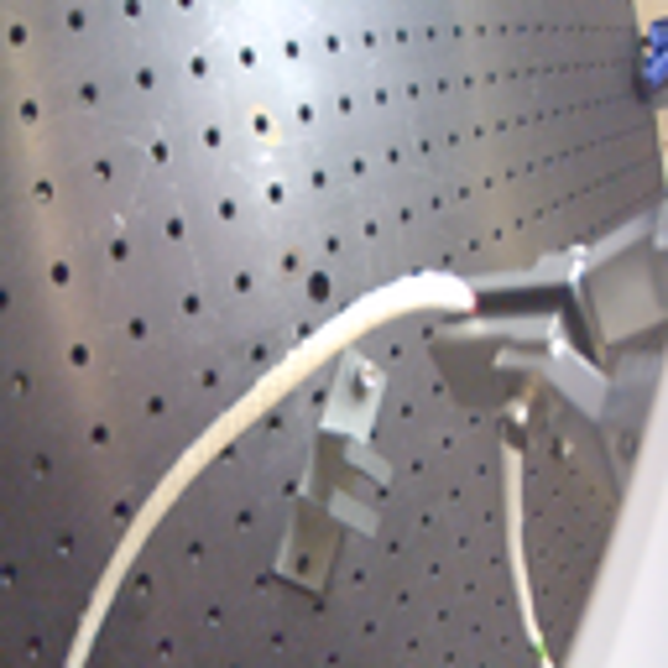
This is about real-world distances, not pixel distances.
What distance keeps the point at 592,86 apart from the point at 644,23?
0.207 metres

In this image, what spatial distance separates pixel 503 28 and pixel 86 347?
31.7 centimetres

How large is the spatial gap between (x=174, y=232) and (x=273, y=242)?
46mm

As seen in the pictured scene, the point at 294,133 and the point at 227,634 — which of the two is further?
the point at 294,133

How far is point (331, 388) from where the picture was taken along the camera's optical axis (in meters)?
0.266

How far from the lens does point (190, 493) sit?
226 mm

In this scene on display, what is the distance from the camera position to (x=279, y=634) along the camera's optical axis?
254mm

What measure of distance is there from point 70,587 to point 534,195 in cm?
33.8

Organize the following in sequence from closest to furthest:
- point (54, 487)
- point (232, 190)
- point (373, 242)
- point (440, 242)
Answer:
point (54, 487) → point (232, 190) → point (373, 242) → point (440, 242)

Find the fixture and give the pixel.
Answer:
[326, 493]

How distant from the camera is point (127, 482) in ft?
0.691

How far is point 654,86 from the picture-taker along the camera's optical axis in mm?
507

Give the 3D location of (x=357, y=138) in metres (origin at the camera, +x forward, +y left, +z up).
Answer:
(0.278, -0.010, 0.078)

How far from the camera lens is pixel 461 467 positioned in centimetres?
32.3

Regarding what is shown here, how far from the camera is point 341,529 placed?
0.272 metres

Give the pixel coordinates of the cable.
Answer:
(273,383)

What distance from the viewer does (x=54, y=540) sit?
192mm

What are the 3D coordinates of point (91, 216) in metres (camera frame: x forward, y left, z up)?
(0.202, 0.099, 0.036)

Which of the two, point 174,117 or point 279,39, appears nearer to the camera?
point 174,117
